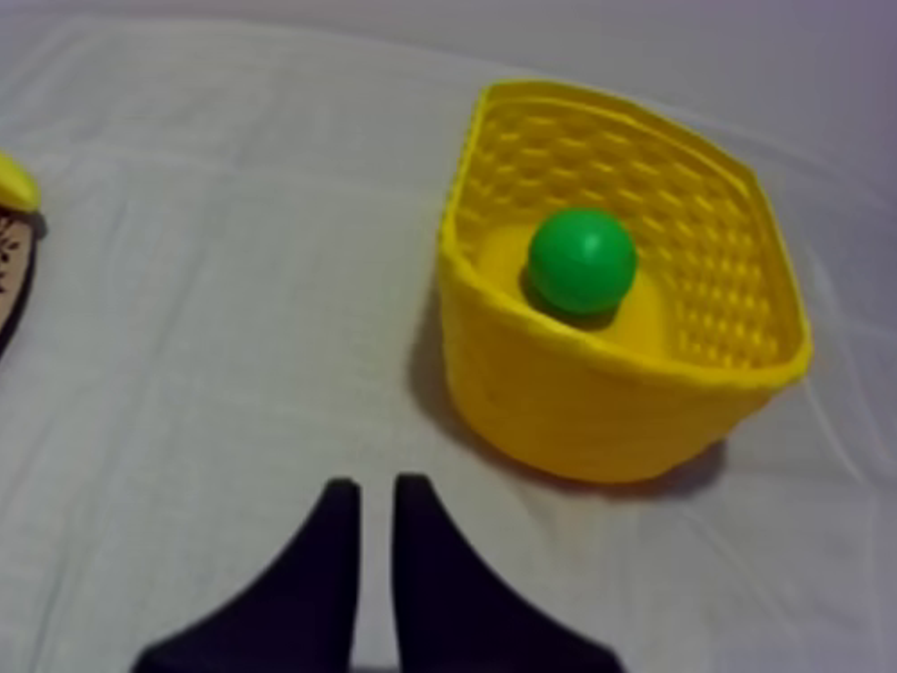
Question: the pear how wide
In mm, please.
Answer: 61 millimetres

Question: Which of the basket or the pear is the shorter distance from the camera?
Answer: The basket

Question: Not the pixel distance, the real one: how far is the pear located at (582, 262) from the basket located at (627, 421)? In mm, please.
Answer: 123 millimetres

